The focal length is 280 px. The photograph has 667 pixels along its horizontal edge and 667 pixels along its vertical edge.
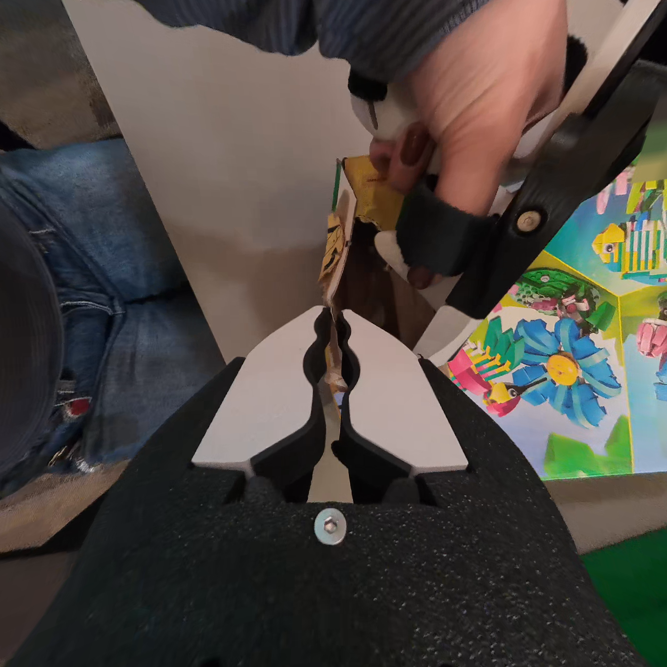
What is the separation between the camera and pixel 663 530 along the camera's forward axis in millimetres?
225

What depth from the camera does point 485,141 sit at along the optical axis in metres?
0.086

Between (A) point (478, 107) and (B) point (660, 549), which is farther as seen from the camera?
(B) point (660, 549)

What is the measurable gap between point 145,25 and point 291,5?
0.200m

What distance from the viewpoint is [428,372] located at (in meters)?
0.089

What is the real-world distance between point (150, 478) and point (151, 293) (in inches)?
16.02

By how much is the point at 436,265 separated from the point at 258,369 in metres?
0.075

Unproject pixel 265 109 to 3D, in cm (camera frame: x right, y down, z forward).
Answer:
(-4.9, -16.1, 20.1)

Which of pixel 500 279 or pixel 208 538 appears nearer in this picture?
pixel 208 538

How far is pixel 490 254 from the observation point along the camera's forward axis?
9.4 centimetres

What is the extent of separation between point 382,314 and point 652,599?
0.265 m

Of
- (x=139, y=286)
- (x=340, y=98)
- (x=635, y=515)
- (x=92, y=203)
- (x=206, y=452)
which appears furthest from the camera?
(x=139, y=286)

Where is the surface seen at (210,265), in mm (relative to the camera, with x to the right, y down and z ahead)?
(-93, -51, 211)

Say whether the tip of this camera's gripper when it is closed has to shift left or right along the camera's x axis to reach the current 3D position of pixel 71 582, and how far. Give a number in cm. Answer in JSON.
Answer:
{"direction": "left", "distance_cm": 4.3}

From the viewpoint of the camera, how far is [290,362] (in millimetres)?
92

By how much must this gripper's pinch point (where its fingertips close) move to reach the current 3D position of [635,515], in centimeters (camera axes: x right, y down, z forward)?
(24.5, 15.7, 8.4)

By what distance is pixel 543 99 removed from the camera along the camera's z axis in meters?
0.090

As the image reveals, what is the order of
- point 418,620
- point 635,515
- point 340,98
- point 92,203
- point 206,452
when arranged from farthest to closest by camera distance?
point 92,203, point 635,515, point 340,98, point 206,452, point 418,620

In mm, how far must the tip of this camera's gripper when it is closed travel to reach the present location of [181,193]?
159

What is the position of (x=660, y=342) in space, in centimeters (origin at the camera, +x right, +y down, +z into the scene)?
(18.4, 0.5, 15.7)

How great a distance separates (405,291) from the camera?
0.152 meters

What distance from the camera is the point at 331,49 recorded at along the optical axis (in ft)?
0.310

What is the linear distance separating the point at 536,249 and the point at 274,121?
20.3 cm

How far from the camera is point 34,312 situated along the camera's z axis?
264mm

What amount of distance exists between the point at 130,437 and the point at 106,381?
0.263 ft

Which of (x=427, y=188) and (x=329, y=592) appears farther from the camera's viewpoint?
(x=427, y=188)

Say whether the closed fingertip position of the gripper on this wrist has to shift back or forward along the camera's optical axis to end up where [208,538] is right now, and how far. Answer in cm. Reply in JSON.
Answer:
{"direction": "back", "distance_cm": 9.6}
